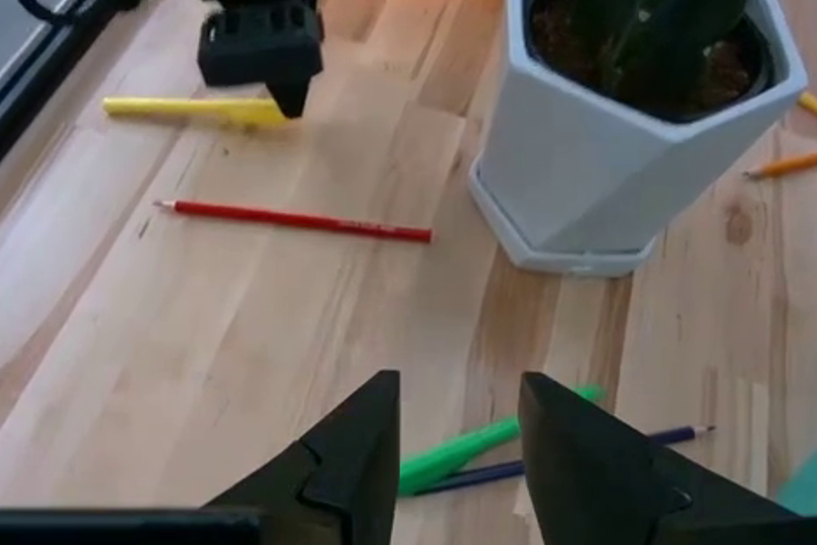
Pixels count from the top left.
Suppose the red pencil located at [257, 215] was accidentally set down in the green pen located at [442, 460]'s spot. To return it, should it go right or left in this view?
Left.
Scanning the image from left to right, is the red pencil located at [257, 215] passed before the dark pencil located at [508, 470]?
Yes.
